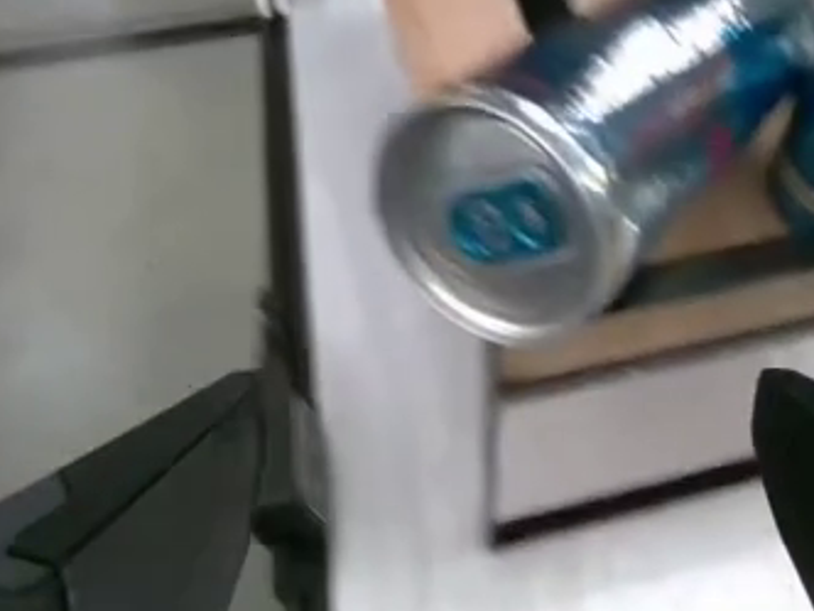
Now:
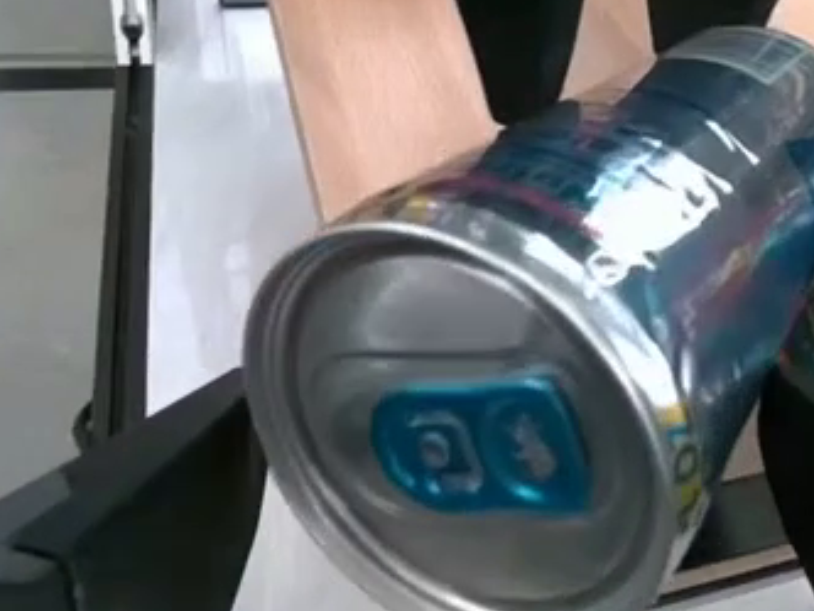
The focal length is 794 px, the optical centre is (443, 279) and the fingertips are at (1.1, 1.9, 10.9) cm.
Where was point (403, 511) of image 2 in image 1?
[468, 271]
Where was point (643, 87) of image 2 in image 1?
out of view
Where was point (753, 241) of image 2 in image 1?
[684, 103]
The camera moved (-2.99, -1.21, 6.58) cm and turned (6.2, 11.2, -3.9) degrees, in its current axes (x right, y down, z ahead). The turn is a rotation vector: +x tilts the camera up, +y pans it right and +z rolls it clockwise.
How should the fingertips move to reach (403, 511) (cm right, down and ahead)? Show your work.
Match in image 1: (468, 271)
Lens distortion: small
With the camera's turn undone = (468, 271) rotated by (-6.2, -11.2, 3.9) degrees = (309, 354)
Parallax in y = 354 − 511 = -157 px
Pixels from centre = 354 − 279 = 75 px
Depth = (focal length × move down − pixels from centre × move ahead) / parallax = (794 × (-1.21) − 75 × 6.58) / (-157) = (-960.74 − 493.5) / (-157) = -1454.24 / (-157) = 9.3 cm
Right of the camera = (x − centre x) × depth / focal length = (403 − 443) × 9.3 / 794 = -0.5 cm
Down from the camera = (y − centre y) × depth / focal length = (511 − 279) × 9.3 / 794 = 2.7 cm
Offset = (right, down, depth) − fingertips = (-0.5, 2.7, 9.3) − (1.1, 1.9, 10.9) = (-1.6, 0.8, -1.6) cm
Between the fingers? yes
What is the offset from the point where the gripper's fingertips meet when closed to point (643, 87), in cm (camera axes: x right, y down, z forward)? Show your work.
Match in image 1: out of view, so can't triangulate
Estimated depth ≈ 11.7 cm
Right of the camera = (x − centre x) × depth / focal length = (643 − 443) × 11.7 / 794 = 2.9 cm
Down from the camera = (y − centre y) × depth / focal length = (87 − 279) × 11.7 / 794 = -2.8 cm
Offset = (right, down, depth) − fingertips = (2.9, -2.8, 11.7) − (1.1, 1.9, 10.9) = (1.8, -4.7, 0.8) cm
Between the fingers? no
